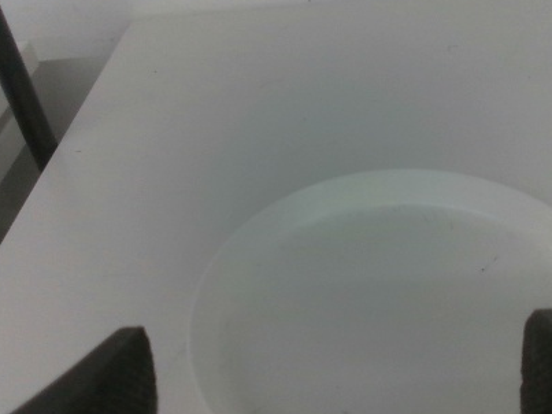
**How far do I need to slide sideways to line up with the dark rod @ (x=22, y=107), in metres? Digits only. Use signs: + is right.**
-0.202

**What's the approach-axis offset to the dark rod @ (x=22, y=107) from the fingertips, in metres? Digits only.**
0.310

